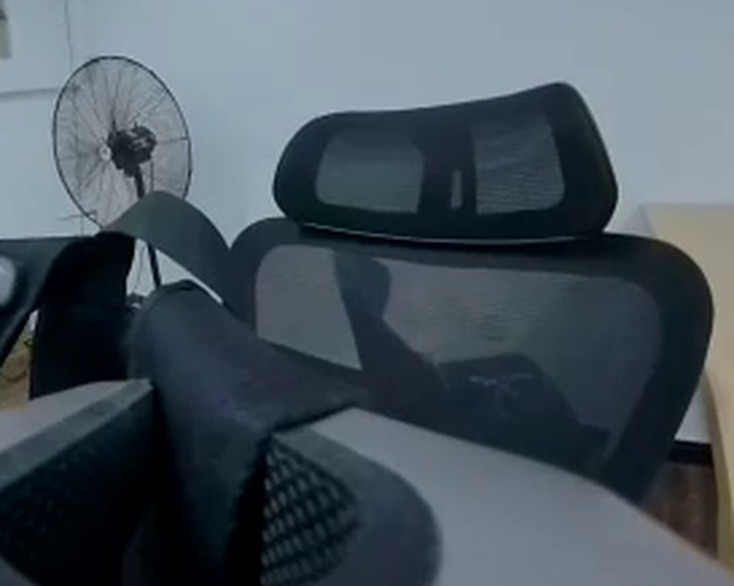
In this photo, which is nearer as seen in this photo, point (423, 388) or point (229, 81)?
point (423, 388)

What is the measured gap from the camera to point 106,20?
4.986 feet

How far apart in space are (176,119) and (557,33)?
4.104 ft

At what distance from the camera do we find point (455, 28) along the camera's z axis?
3.463 ft

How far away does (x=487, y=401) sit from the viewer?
1.423 feet

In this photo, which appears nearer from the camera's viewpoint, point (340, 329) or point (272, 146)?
point (340, 329)

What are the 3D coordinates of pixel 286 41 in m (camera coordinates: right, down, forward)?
(-0.228, -0.875, 1.252)

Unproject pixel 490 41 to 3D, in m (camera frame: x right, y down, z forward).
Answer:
(0.387, -0.648, 1.043)

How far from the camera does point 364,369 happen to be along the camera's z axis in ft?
1.62

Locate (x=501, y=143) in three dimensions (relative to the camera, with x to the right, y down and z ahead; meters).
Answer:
(0.147, -0.147, 0.432)

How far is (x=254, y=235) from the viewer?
21.58 inches

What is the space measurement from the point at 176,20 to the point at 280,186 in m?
1.53

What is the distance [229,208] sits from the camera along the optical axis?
1.67 meters

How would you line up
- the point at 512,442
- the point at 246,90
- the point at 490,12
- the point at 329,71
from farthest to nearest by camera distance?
1. the point at 246,90
2. the point at 329,71
3. the point at 490,12
4. the point at 512,442

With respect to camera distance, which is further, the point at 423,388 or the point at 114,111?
the point at 114,111

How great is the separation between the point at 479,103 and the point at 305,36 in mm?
1041

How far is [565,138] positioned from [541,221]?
0.08 meters

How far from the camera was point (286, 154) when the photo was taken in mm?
479

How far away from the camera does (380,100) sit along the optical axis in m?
1.23

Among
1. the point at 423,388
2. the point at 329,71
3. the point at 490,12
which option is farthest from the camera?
the point at 329,71

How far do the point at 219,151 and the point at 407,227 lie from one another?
1.37 metres

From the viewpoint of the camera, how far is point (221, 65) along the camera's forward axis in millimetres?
1385

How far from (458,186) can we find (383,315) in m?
0.16
